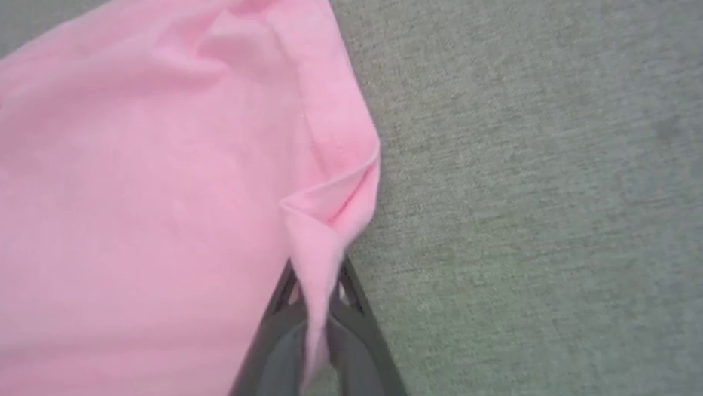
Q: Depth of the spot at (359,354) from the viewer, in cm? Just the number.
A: 6.8
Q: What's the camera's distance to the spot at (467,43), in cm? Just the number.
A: 11.8
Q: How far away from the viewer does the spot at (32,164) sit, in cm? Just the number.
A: 12.6
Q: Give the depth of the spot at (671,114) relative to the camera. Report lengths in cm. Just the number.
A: 10.3
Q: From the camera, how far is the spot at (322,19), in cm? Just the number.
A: 12.1
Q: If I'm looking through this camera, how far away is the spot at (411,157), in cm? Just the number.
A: 11.2
